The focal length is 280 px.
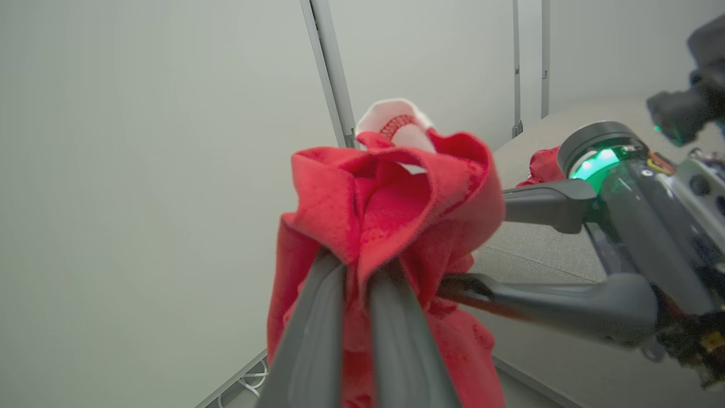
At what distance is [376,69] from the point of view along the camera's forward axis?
31.50 inches

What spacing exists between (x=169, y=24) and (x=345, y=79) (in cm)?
39.7

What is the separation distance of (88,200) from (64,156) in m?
0.08

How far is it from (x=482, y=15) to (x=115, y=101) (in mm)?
1252

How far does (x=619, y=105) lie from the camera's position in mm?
856

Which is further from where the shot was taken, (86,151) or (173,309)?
(173,309)

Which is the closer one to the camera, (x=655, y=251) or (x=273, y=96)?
(x=655, y=251)

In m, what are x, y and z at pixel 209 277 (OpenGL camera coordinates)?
(-0.326, -0.176, -0.582)

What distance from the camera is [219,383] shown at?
0.63m

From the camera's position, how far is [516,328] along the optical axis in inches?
17.11

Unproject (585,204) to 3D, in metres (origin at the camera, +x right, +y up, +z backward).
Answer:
(0.101, -0.005, -0.124)

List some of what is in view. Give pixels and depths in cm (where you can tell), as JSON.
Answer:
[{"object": "grey seat", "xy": [544, 254], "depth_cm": 40.3}, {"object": "red clothing", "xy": [397, 199]}]

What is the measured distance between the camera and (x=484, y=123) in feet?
4.17

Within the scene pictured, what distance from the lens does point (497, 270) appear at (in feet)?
1.44

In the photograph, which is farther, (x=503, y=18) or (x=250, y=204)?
(x=503, y=18)

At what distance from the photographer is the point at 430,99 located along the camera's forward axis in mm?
980

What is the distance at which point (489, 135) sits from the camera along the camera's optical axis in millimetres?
1311

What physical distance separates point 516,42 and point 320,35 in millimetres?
1143
